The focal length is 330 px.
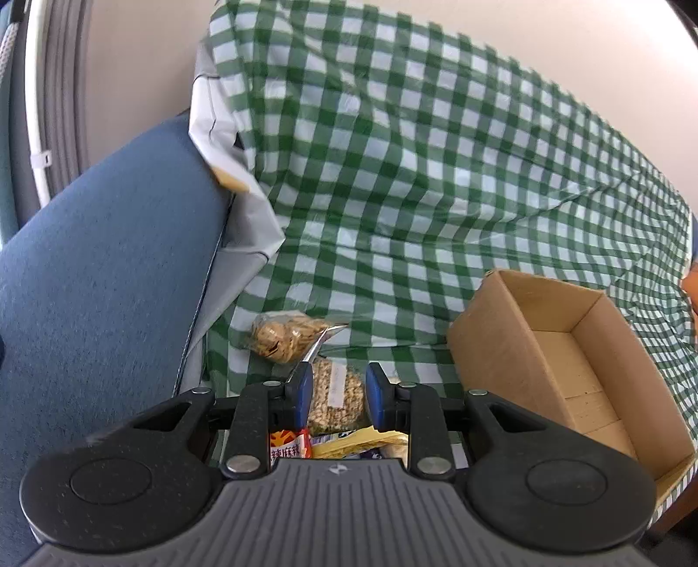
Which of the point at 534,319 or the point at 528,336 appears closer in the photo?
the point at 528,336

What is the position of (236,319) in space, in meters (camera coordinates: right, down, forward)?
(-0.124, 0.034, 0.374)

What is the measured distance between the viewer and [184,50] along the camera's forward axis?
489 millimetres

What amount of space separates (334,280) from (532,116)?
520 mm

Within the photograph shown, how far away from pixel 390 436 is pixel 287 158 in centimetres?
41.4

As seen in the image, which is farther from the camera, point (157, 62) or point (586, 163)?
point (586, 163)

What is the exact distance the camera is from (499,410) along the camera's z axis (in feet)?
0.268

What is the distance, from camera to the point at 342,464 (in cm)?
6.1

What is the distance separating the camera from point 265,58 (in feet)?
1.220

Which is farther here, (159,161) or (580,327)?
(580,327)

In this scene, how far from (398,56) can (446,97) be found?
11.2 centimetres

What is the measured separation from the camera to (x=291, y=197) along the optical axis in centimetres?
52.0

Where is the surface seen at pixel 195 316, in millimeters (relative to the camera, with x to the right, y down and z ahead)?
(-157, 27, 328)

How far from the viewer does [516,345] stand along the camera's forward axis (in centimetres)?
30.0

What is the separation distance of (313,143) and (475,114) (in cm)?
30.8

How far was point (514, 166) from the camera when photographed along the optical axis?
547 millimetres

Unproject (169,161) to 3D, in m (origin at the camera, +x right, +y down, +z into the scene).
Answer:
(-0.191, -0.146, 0.307)

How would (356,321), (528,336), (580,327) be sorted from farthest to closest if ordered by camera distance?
(580,327)
(356,321)
(528,336)

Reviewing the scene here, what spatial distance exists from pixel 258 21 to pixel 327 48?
0.409ft

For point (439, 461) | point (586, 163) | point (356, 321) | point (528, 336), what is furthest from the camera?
point (586, 163)

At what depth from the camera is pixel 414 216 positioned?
555 mm

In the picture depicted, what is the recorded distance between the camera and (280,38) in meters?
0.359

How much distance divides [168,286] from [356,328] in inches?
9.66
